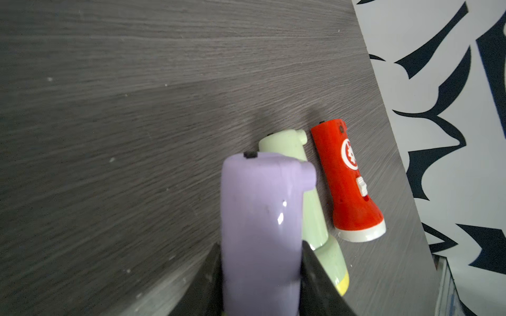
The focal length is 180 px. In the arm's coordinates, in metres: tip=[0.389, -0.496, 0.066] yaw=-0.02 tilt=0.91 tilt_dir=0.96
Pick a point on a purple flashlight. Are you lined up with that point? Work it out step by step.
Purple flashlight: pixel (259, 208)
Going straight down, the gripper lands at: (223, 238)
Offset right in the picture ≈ -0.022 m (measured parallel to the ground, though from here the point appears right of the landing spot)
Offset up in the picture ≈ 0.023 m
Picture right, in the arm's axes = (cos(yaw), sin(yaw)) = (cos(-0.02), sin(-0.02)) = (1.000, -0.020)
Picture up, in the arm's axes = (-sin(yaw), cos(yaw)) = (0.020, 1.000)
Move = offset right × picture right + offset up × picture up = -0.022 × (1.000, -0.020) + 0.023 × (0.020, 1.000) = (-0.022, 0.023) m
Goal = tip + move = (0.389, -0.496) + (-0.022, 0.023) = (0.367, -0.473) m
Distance to move = √((-0.022)² + 0.023²) = 0.032 m
Lined up (within 0.02 m)? 0.032 ≥ 0.02, so no
